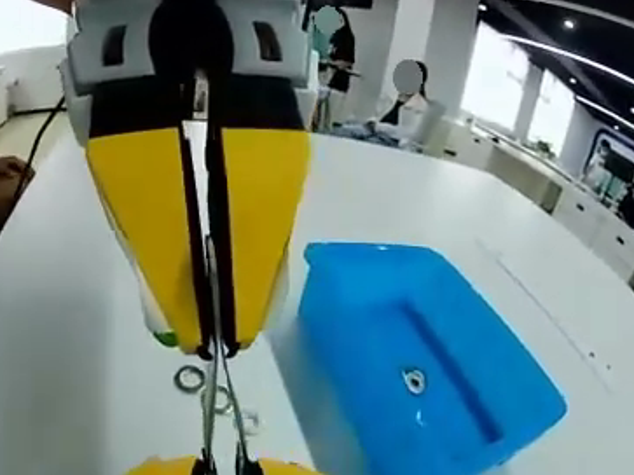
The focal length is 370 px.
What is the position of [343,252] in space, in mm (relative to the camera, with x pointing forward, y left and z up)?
(250, -18, -10)

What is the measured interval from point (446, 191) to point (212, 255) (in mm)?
692

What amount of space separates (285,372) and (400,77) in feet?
8.90

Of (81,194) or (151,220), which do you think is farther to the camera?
(81,194)

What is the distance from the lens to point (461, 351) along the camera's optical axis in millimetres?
249

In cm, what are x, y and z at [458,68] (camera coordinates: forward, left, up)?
(397.3, -181.4, 207.1)

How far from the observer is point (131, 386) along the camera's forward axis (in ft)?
0.54

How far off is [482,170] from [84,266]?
3.32 m

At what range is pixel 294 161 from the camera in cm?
8.6

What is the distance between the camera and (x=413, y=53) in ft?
12.64

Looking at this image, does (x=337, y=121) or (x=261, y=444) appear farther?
(x=337, y=121)

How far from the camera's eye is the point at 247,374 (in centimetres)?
19.7

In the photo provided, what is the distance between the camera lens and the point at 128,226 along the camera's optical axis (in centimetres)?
7.1

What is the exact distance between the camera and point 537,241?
0.63m

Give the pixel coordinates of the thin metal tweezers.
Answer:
(210,423)

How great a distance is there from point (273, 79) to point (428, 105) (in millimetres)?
2597

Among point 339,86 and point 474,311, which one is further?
point 339,86

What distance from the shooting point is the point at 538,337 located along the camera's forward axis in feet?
1.08
